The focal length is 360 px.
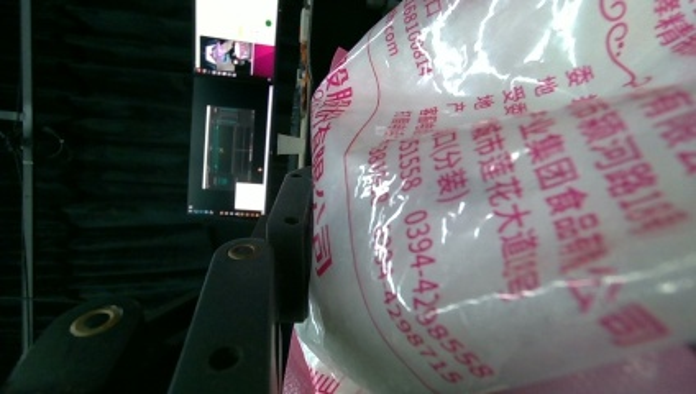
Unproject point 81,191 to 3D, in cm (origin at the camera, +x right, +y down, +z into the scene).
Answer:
(-145.3, -3.3, 192.6)

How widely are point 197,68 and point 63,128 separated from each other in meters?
0.865

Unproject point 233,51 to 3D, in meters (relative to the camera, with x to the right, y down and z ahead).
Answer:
(-0.535, -0.683, 1.666)

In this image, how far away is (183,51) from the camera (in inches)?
73.83

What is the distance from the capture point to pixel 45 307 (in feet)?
6.502

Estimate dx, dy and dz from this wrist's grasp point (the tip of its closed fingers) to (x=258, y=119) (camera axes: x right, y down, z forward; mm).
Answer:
(-443, -381, 1616)

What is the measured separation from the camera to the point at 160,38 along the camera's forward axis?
1.855 m

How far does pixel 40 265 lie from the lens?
1951 millimetres

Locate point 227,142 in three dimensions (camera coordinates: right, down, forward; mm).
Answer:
(-584, -268, 1726)

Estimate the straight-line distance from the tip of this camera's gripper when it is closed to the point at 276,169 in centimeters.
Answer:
170.5

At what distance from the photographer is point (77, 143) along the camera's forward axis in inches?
74.36

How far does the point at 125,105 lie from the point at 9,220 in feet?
2.910

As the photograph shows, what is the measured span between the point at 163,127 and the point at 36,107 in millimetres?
629

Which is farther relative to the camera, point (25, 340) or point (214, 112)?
point (25, 340)

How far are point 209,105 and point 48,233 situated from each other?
3.912 ft

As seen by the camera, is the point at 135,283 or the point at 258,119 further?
the point at 135,283

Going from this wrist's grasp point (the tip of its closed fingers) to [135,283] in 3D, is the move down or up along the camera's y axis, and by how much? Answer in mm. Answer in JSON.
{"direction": "down", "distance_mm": 490}

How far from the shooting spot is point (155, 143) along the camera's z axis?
1.932 meters

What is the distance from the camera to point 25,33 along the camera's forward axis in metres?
1.778

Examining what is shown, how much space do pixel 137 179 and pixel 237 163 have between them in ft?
2.151

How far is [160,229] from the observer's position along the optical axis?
2002mm

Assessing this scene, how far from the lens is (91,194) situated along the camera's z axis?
1.933 metres

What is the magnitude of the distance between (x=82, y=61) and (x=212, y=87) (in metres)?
0.767
